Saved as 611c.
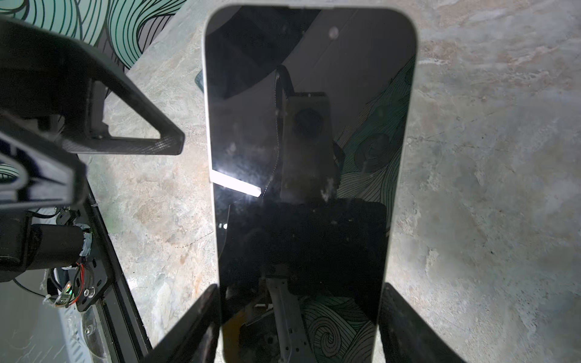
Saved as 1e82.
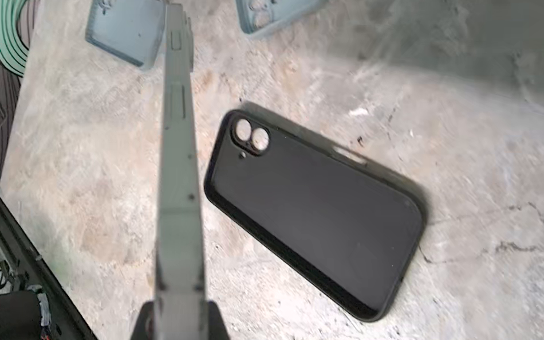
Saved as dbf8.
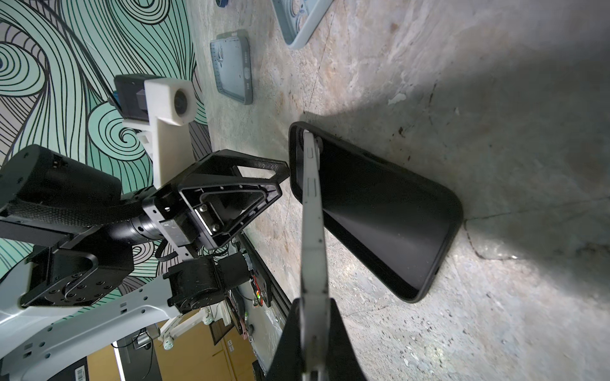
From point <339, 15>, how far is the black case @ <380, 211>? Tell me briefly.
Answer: It's about 120mm.
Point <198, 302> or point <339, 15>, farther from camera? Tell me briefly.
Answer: I'd go with point <198, 302>.
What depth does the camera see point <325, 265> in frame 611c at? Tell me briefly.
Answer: It's roughly 86mm from the lens.
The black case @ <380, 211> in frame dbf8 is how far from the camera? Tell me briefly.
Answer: Roughly 136mm from the viewpoint.
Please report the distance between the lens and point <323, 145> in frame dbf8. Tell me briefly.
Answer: It's roughly 169mm from the lens.
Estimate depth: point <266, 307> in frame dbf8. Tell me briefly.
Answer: Point <266, 307> in frame dbf8 sits about 464mm away.
